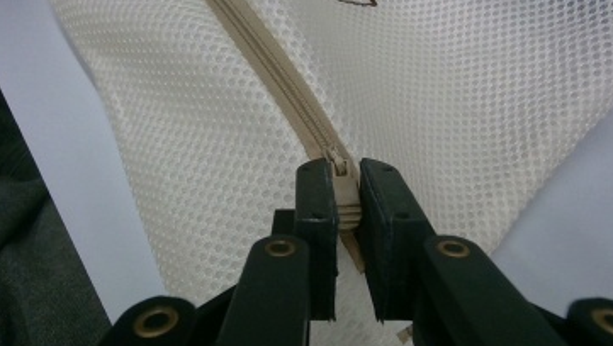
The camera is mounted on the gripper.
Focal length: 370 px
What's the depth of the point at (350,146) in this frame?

0.118 m

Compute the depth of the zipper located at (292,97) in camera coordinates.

0.120 m

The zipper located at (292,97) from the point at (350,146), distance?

0.025 m

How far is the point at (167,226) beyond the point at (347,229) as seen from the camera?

0.036 m

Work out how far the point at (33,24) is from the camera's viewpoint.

0.216 m

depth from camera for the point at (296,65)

0.127 m

